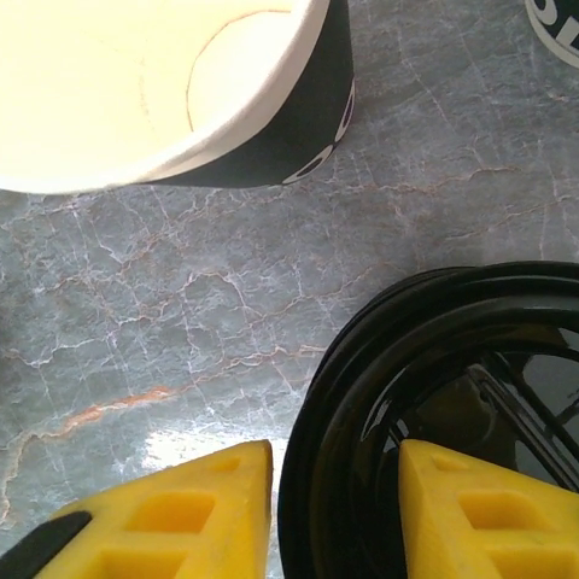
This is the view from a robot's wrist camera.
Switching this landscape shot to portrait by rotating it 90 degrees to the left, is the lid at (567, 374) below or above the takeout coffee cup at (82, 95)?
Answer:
above
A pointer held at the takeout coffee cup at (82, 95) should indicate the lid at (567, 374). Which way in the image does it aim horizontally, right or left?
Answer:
right
